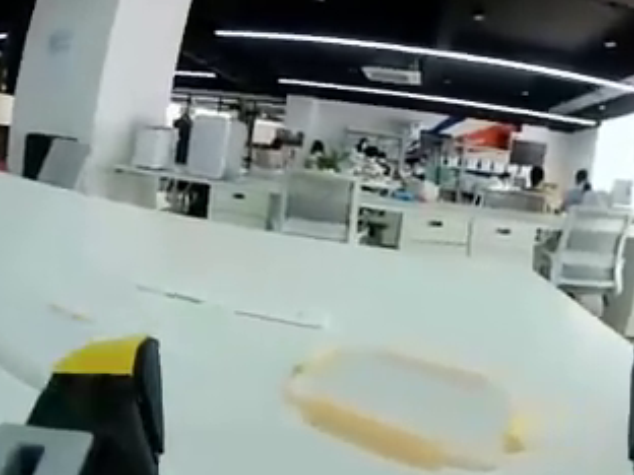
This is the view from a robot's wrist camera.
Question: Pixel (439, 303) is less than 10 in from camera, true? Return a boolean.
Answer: False

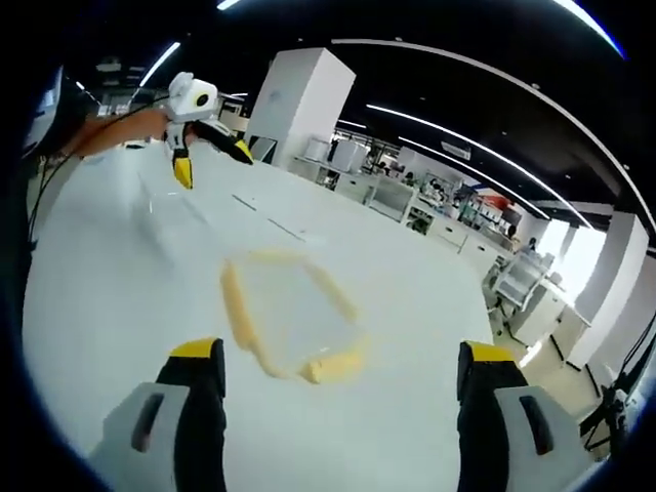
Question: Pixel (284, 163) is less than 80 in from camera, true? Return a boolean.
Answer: False

